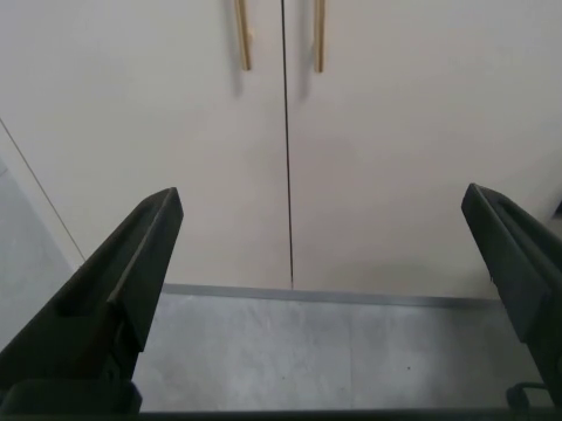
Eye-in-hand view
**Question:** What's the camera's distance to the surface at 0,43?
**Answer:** Maybe 45.9 centimetres.

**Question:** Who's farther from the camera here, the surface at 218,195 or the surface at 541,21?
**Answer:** Looks like the surface at 218,195.

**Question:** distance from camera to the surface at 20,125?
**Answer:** The camera is 53.8 centimetres from the surface at 20,125.

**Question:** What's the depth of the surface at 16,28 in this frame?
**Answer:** Looks like 44.5 centimetres.

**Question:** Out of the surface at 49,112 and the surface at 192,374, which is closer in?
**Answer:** Pretty sure it's the surface at 49,112.

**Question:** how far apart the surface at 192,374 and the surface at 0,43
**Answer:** I'd say 62.2 centimetres.

